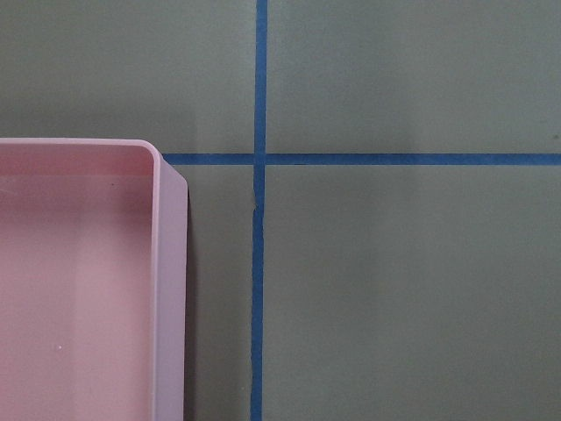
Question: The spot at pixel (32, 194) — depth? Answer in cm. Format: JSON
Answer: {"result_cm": 36.9}

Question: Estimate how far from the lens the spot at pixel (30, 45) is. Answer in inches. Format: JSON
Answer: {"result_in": 14.9}

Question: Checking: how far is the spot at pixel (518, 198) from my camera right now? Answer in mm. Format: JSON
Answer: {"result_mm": 359}

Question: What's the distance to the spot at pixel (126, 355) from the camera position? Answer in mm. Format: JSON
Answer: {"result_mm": 359}

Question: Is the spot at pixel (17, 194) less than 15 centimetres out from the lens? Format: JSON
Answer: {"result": false}

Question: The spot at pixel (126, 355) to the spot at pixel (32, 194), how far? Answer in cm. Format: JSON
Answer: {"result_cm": 16.9}

